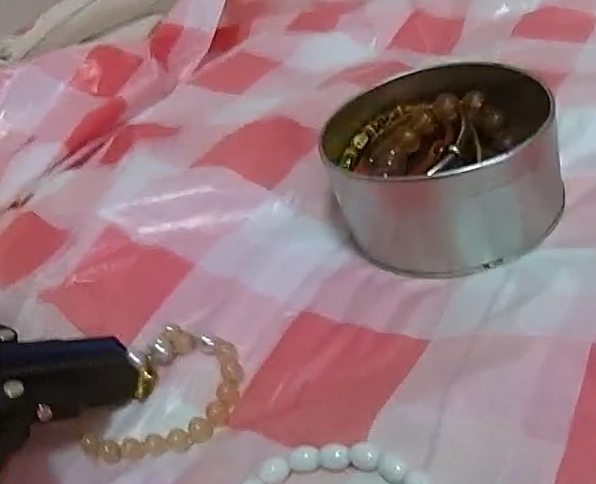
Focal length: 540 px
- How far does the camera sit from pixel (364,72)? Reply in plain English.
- It's about 365 millimeters away.
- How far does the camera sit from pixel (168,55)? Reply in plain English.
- It's about 454 millimeters away.
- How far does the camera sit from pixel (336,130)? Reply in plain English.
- It's about 241 millimeters away.
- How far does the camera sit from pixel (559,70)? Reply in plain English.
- It's about 299 millimeters away.
